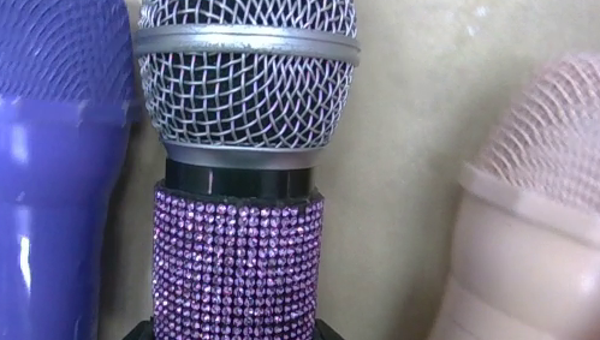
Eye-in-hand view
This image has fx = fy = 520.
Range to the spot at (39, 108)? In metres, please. Depth: 0.109 m.
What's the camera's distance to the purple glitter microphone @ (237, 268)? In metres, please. The camera is 0.101 m from the purple glitter microphone @ (237, 268).
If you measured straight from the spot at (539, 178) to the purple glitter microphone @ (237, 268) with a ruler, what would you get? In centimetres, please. It comes to 6.2 cm.
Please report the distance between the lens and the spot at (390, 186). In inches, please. About 5.9 in from the camera.
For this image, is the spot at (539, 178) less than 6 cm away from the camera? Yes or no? No.
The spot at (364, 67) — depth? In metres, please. Close to 0.147 m.
